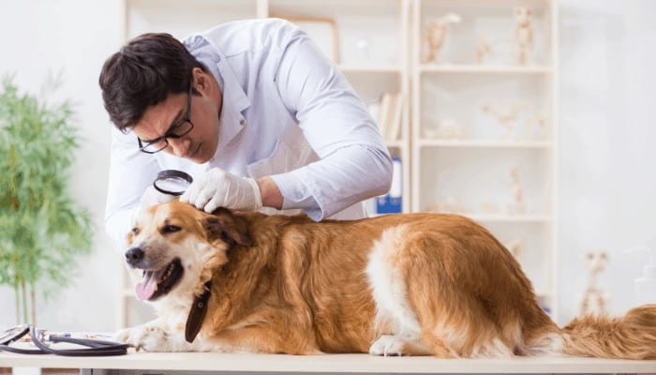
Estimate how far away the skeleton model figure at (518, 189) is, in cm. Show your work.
Opposite edges: (514, 165), (520, 213)
Real span ≈ 29.7 cm
Apparent span = √((520 − 514)² + (213 − 165)²) = 48 px
Focal length ≈ 750 px
Depth = focal length × real span ÷ apparent span = 750 × 29.7 ÷ 48 = 464.1 cm
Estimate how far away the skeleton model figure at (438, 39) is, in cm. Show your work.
Opposite edges: (455, 13), (423, 61)
Real span ≈ 35.0 cm
Apparent span = √((455 − 423)² + (61 − 13)²) = 58 px
Depth = focal length × real span ÷ apparent span = 750 × 35.0 ÷ 58 = 452.6 cm
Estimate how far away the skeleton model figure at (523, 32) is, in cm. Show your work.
Opposite edges: (524, 7), (524, 65)
Real span ≈ 35.6 cm
Apparent span = 65 − 7 = 58 px
Depth = focal length × real span ÷ apparent span = 750 × 35.6 ÷ 58 = 460.3 cm
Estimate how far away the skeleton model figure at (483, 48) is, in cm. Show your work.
Opposite edges: (487, 37), (476, 62)
Real span ≈ 17.3 cm
Apparent span = √((487 − 476)² + (62 − 37)²) = 27 px
Depth = focal length × real span ÷ apparent span = 750 × 17.3 ÷ 27 = 480.6 cm
